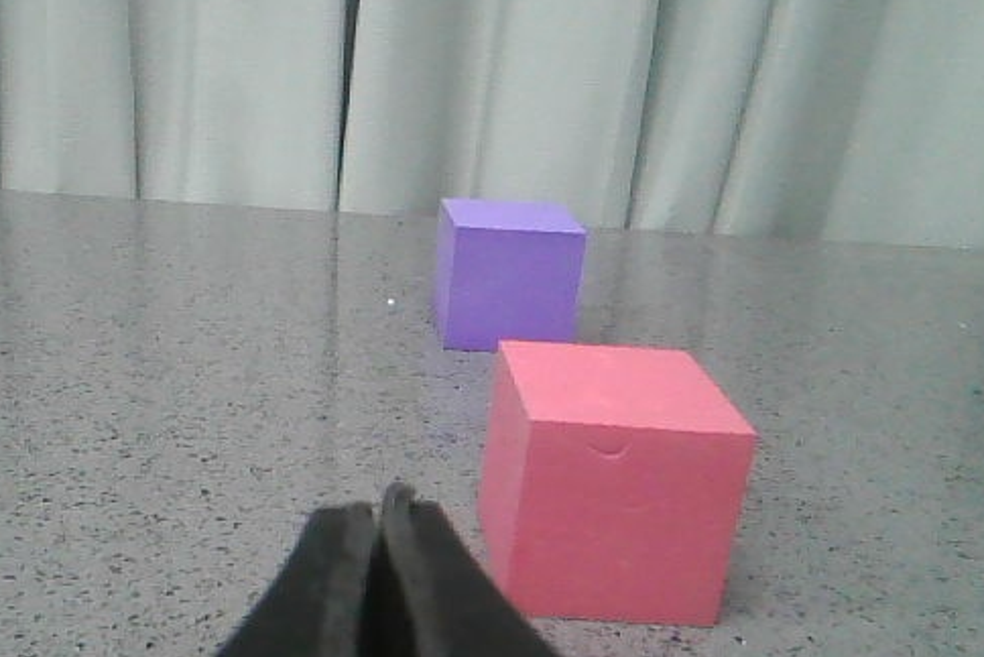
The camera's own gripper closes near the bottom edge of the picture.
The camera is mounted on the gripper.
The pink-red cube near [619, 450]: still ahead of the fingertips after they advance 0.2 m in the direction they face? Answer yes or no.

no

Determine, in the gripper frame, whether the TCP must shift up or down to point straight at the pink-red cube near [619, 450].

down

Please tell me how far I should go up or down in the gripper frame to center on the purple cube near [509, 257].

down by 0.052 m

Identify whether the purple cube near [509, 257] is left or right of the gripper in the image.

right

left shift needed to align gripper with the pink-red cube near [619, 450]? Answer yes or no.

no

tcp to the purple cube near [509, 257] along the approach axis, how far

0.346 m

